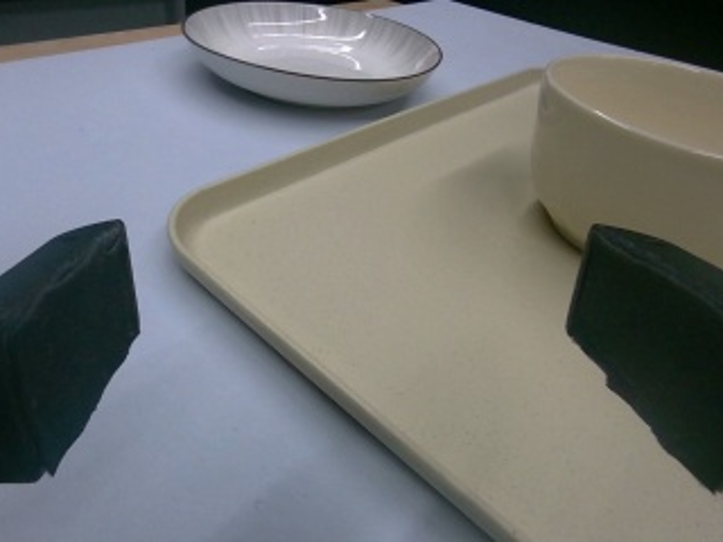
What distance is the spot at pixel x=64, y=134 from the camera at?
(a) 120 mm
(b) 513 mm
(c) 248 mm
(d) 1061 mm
c
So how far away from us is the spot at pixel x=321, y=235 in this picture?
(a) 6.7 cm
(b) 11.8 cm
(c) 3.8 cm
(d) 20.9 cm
d
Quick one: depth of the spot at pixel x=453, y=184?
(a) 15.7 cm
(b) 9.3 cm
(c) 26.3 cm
c
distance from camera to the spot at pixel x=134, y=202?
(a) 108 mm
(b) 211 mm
b
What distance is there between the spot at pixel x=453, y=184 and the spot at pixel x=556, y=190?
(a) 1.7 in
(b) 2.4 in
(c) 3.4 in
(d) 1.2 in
b
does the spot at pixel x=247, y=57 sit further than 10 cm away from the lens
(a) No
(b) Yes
b
